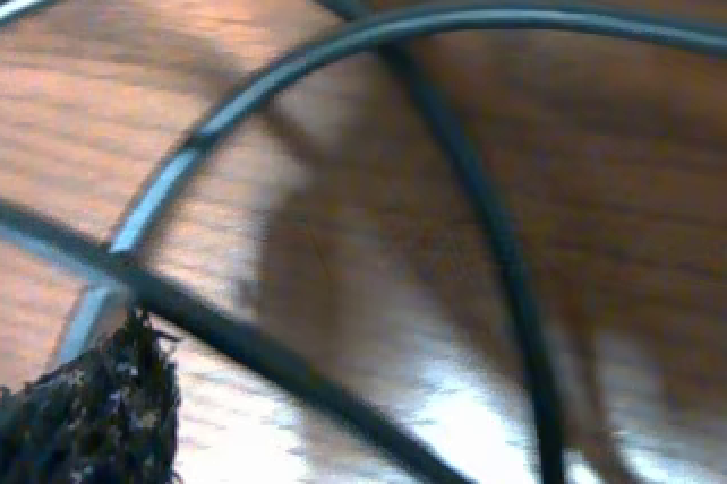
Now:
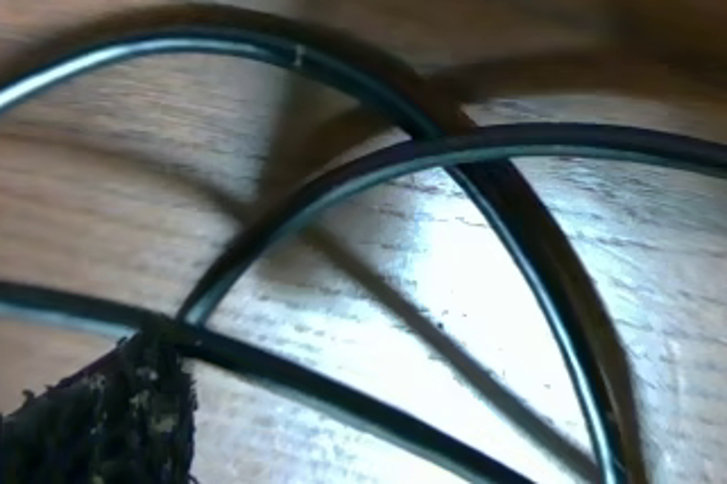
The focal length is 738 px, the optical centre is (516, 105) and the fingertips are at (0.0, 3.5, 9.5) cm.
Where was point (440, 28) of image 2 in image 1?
out of view
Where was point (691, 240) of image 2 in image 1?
[637, 148]
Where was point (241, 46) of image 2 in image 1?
out of view
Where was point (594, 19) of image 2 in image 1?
out of view
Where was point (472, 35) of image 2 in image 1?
out of view
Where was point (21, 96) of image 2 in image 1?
[25, 7]
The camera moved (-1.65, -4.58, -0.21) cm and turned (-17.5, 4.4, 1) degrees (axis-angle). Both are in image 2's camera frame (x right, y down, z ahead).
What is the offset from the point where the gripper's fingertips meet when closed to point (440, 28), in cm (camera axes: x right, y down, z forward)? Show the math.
Match in image 1: out of view, so can't triangulate
Estimated depth: about 9.9 cm
Right of the camera = (x - centre x) * depth / focal length = (440 - 516) * 9.9 / 738 = -1.0 cm
Down from the camera = (y - centre y) * depth / focal length = (28 - 105) * 9.9 / 738 = -1.0 cm
Offset = (right, down, depth) - fingertips = (-1.0, -1.0, 9.9) - (0.0, 3.5, 9.5) = (-1.0, -4.5, 0.4) cm
Between the fingers? no
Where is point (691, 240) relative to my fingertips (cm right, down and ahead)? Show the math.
Match in image 1: (637, 148)
Lens distortion: small
Without the rotation = (637, 148) rotated by (17.5, -4.4, -1) degrees = (580, -82)
Parallax in y = -82 - 240 = -322 px
Pixels from centre = -82 - 105 = -187 px
Depth = (focal length * move down - pixels from centre * move ahead) / parallax = (738 * (-4.58) - (-187) * (-0.21)) / (-322) = (-3380.04 - 39.27) / (-322) = -3419.31 / (-322) = 10.6 cm
Right of the camera = (x - centre x) * depth / focal length = (691 - 516) * 10.6 / 738 = 2.5 cm
Down from the camera = (y - centre y) * depth / focal length = (240 - 105) * 10.6 / 738 = 1.9 cm
Offset = (right, down, depth) - fingertips = (2.5, 1.9, 10.6) - (0.0, 3.5, 9.5) = (2.5, -1.6, 1.1) cm
Between the fingers? no
